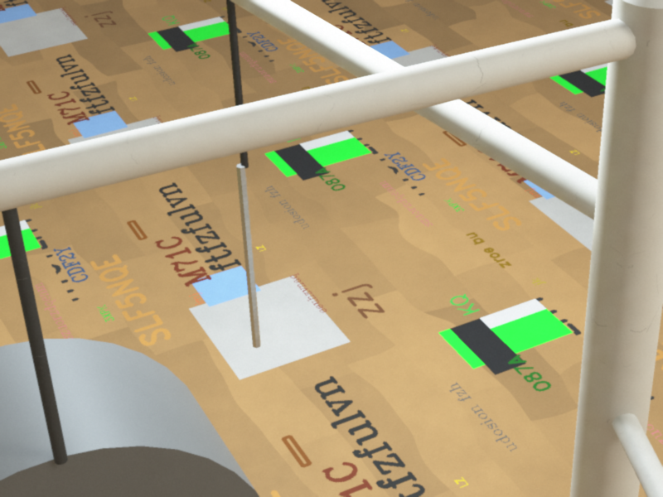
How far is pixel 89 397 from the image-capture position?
32.0cm

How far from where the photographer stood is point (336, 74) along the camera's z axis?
2.856 feet

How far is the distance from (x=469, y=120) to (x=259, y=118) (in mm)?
112

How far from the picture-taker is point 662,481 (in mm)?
344

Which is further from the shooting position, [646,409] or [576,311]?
[576,311]

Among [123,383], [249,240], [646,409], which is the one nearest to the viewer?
[123,383]

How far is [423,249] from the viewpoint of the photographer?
691 mm

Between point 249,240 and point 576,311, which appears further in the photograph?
point 576,311

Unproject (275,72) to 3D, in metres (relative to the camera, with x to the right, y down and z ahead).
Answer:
(-0.038, -0.119, 0.877)

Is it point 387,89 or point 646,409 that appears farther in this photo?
point 646,409

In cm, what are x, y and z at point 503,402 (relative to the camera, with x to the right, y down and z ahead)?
(7.8, 7.0, 58.5)

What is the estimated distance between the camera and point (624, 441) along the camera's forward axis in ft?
1.18

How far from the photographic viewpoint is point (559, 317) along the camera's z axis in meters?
0.64

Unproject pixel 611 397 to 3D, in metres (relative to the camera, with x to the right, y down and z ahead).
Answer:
(0.079, 0.042, 0.365)

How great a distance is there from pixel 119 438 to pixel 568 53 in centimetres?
13.9

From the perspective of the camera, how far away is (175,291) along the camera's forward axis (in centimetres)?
66.7

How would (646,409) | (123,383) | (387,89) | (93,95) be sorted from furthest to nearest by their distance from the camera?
(93,95), (646,409), (123,383), (387,89)

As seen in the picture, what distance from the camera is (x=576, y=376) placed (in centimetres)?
59.9

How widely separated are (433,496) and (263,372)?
113 millimetres

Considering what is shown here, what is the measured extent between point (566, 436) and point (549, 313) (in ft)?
0.30

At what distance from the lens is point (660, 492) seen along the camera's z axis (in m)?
0.34

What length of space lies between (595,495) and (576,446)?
0.052 feet

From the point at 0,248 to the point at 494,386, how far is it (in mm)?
286
